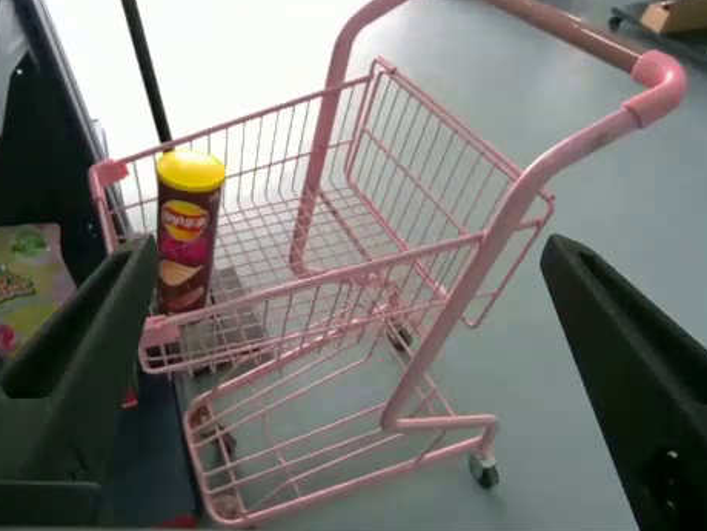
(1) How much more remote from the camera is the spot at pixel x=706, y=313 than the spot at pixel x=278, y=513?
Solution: 0.51 m
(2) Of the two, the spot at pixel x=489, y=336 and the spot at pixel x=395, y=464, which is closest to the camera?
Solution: the spot at pixel x=395, y=464
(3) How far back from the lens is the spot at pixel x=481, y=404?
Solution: 1.30 m
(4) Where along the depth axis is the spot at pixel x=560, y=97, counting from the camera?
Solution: 2.42 m
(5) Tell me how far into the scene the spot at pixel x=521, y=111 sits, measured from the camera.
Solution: 2.33 m
